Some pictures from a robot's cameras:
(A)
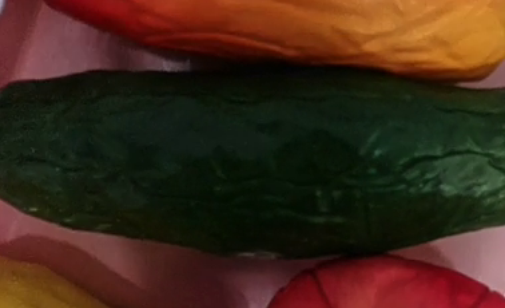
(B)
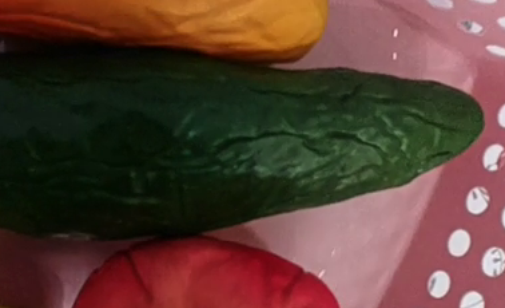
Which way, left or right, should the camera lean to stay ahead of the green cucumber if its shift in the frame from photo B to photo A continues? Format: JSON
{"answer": "right"}
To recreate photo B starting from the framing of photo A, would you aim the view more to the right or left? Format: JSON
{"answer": "right"}
